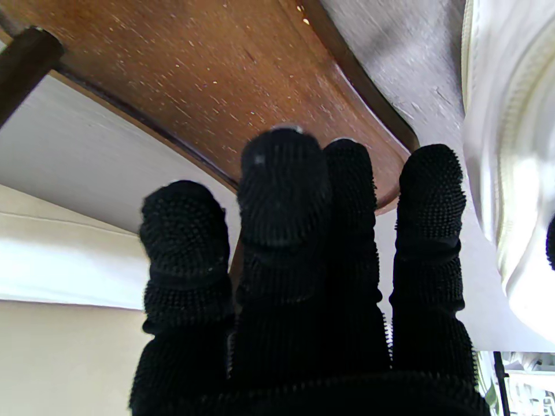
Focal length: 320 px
[request] need distance point (255,97) to point (167,216)
Use cm. Leave out the unit.
[reply] 8.1
[request] distance camera point (219,303)
Use cm. Leave out the unit.
[reply] 9.7
[request] How far away does point (26,385) sit from the point where this was shot in cm? Leave out the unit.
[reply] 27.4
[request] Work out whether point (181,368) or point (430,126) is the more distant one.
[reply] point (430,126)
